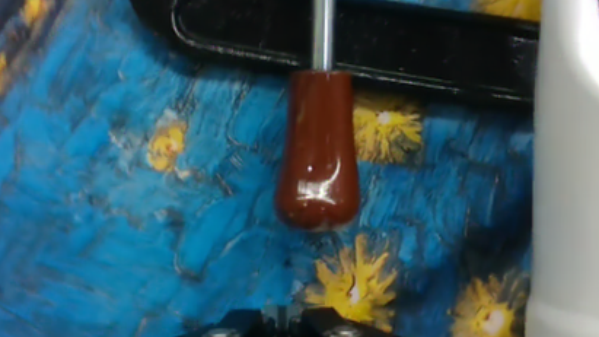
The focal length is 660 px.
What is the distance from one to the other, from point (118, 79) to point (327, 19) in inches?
4.45

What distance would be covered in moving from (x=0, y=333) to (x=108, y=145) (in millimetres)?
103

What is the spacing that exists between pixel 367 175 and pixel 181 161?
96 millimetres

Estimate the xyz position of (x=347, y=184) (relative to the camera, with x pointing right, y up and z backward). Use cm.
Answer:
(2.2, -0.7, -29.8)

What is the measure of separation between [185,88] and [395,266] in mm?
141

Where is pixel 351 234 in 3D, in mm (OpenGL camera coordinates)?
(27, -33, -337)

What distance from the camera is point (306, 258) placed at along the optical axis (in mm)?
335

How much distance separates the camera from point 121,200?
0.333m

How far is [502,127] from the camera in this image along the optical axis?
0.347 metres

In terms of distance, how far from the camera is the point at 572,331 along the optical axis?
26.6cm

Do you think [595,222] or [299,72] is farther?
[299,72]

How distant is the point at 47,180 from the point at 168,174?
0.060m

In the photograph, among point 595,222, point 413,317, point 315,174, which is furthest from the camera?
point 413,317

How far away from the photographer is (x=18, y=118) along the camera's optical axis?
0.334m

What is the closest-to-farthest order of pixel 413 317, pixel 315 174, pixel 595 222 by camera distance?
1. pixel 595 222
2. pixel 315 174
3. pixel 413 317

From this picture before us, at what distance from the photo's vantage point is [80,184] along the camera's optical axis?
33.3cm

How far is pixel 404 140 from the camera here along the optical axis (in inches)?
13.53

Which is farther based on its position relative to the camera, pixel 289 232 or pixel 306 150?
pixel 289 232

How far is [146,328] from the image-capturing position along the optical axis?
0.327 meters

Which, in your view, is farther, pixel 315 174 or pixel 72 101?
pixel 72 101

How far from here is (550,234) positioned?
282mm

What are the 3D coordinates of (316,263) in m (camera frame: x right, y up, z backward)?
(0.009, -0.048, -0.334)

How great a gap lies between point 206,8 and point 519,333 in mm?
227
